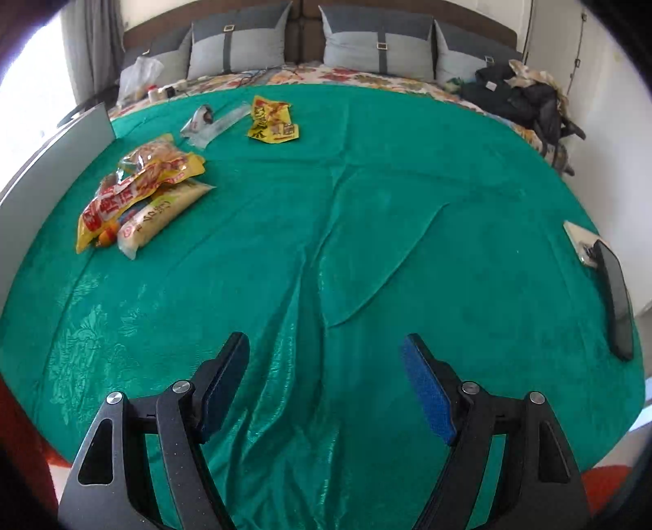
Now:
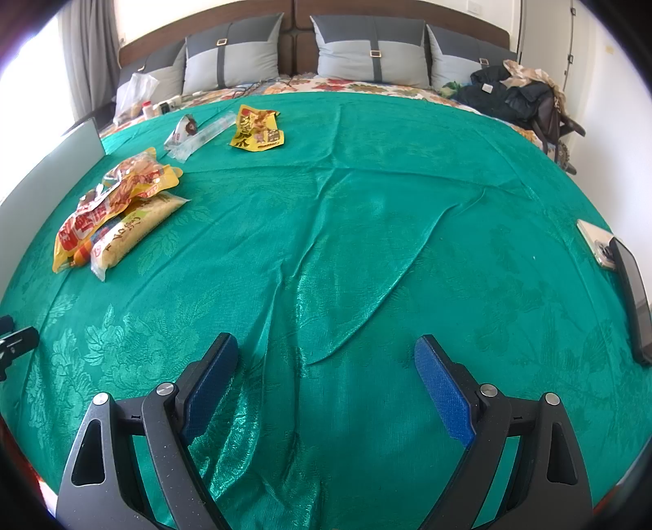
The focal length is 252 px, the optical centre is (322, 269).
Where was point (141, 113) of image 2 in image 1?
[145, 96]
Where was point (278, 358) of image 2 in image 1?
[305, 323]
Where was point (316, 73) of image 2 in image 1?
[322, 62]
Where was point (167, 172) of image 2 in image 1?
[191, 159]
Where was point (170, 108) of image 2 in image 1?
[176, 92]
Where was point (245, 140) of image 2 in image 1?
[262, 131]
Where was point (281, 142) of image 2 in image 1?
[296, 135]
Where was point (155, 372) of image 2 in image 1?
[196, 338]
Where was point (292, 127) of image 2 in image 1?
[305, 121]
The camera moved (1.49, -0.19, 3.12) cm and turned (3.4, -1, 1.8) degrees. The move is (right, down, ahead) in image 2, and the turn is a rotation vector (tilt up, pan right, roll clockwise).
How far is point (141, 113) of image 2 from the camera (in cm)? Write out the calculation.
In image 1: (145, 96)
Lens distortion: too large to triangulate
Estimated depth ~ 93.9 cm
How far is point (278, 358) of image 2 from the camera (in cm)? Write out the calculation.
In image 1: (305, 323)
Lens distortion: small
Without the rotation = (305, 323) rotated by (-3.4, 1, -1.8) degrees = (311, 339)
Disparity in x = 311 - 278 = 33 px
Pixels from centre = 311 - 322 = -11 px
Depth = (focal length * move right - pixels from centre * move ahead) / disparity = (252 * 1.49 - (-11) * 3.12) / 33 = (375.48 - (-34.32)) / 33 = 409.8 / 33 = 12.4 cm
